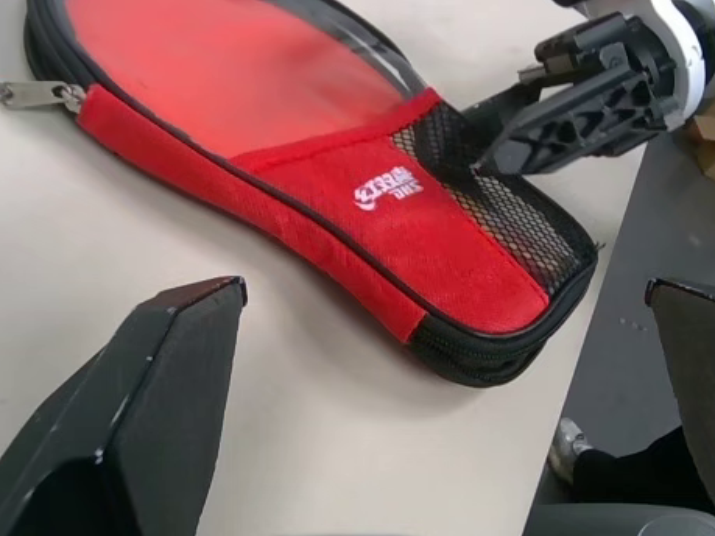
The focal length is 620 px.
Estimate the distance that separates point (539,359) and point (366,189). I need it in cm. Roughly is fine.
Estimated: 11 centimeters.

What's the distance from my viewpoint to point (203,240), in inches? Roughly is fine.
Roughly 9 inches.

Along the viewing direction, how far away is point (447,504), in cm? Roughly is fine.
The camera is 20 centimeters from point (447,504).

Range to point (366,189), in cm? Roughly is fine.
It's roughly 24 centimeters from the lens.

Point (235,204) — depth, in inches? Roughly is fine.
Its depth is about 8 inches.

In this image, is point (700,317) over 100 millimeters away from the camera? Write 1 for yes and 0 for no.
0

